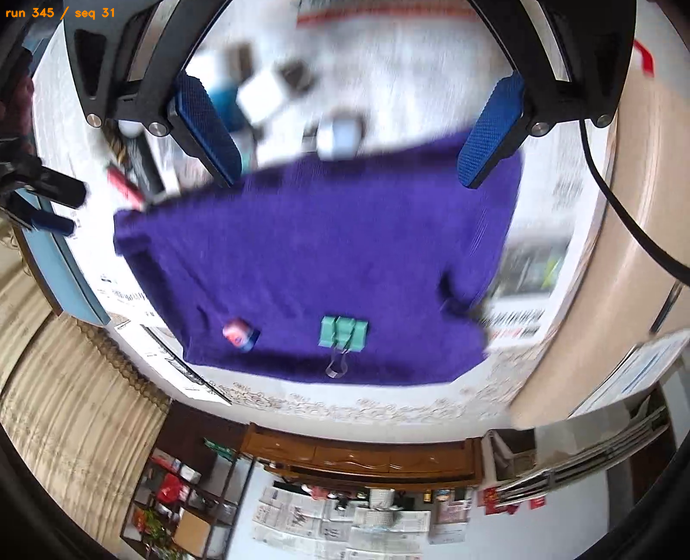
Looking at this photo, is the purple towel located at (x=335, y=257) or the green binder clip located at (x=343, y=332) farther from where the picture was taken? green binder clip
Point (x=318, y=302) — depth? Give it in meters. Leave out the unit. 0.238
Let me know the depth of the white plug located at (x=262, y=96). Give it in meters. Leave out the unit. 0.125
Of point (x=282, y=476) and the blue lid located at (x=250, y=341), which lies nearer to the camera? blue lid located at (x=250, y=341)
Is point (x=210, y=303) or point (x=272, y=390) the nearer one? point (x=210, y=303)
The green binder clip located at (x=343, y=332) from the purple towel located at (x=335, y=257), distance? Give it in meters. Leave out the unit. 0.077
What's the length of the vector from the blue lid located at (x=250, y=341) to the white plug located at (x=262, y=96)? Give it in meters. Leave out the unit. 0.242
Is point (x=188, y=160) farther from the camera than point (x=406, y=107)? yes
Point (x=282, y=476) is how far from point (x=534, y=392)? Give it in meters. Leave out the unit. 2.077
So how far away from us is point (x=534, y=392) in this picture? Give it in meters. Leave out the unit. 0.265
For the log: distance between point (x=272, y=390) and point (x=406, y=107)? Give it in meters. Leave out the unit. 0.426
